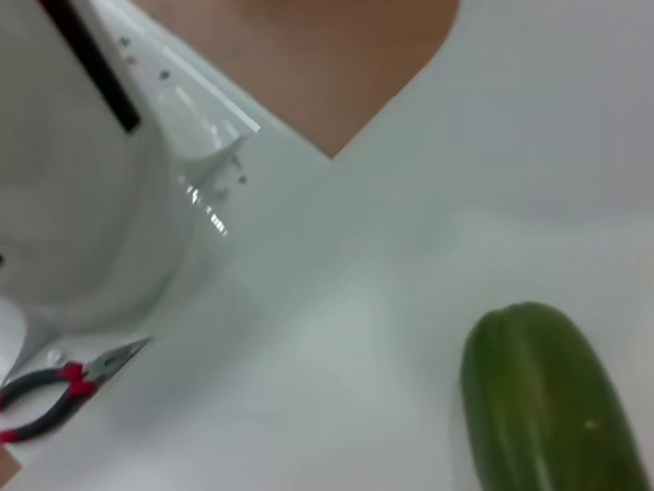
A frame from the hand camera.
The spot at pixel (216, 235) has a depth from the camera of 82.6 cm.
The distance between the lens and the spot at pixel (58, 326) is 78.4 cm.
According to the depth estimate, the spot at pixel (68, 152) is 65.3 cm from the camera.
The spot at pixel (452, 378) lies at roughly 28.9 cm from the camera.
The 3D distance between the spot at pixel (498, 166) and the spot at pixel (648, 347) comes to 7.5 cm.
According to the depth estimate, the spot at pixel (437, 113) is 31.5 cm from the camera.
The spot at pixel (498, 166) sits 30.9 cm from the camera.
